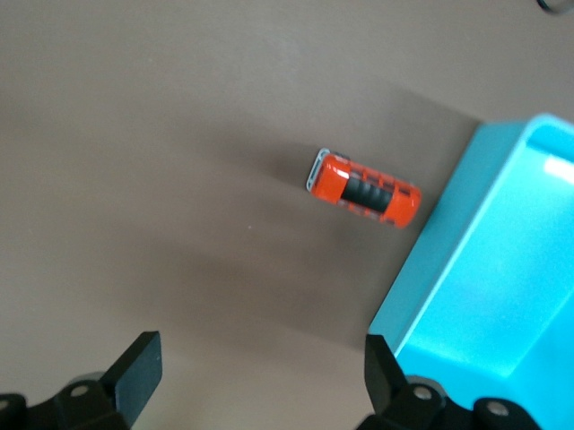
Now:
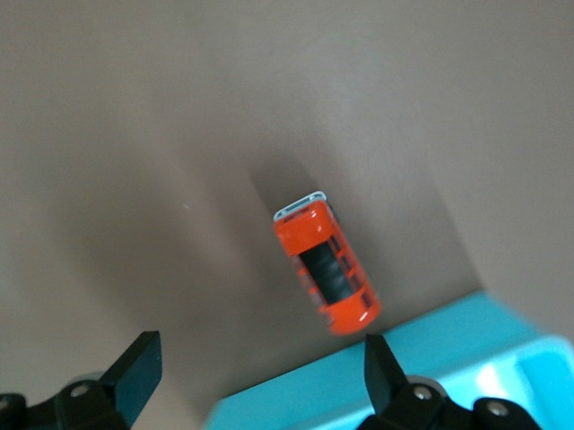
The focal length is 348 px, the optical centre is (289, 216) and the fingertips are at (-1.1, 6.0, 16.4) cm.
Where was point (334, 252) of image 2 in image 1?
[360, 178]
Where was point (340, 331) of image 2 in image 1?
[405, 223]
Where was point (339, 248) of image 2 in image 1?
[361, 174]
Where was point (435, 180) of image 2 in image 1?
[387, 79]
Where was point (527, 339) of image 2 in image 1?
[522, 130]
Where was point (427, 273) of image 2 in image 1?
[433, 142]
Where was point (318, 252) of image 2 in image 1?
[350, 186]
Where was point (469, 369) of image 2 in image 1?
[499, 176]
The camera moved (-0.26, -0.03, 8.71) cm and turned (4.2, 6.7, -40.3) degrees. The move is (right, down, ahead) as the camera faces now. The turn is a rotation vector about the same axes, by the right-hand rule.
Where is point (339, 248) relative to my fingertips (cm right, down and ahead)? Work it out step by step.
Match in image 1: (361, 174)
Lens distortion: small
With the camera's turn undone = (361, 174) rotated by (-4.2, -6.7, 40.3) degrees = (324, 240)
Disparity in x = 324 − 339 = -15 px
Pixels from centre = 324 − 289 = 35 px
Depth = (focal length × move right − pixels from centre × move ahead) / disparity = (348 × (-0.26) − 35 × 8.71) / (-15) = (-90.48 − 304.85) / (-15) = -395.33 / (-15) = 26.4 cm
Right of the camera = (x − centre x) × depth / focal length = (339 − 289) × 26.4 / 348 = 3.8 cm
Down from the camera = (y − centre y) × depth / focal length = (248 − 216) × 26.4 / 348 = 2.4 cm
Offset = (right, down, depth) − fingertips = (3.8, 2.4, 26.4) − (-1.1, 6.0, 16.4) = (4.9, -3.6, 10.0) cm
Between the fingers? no
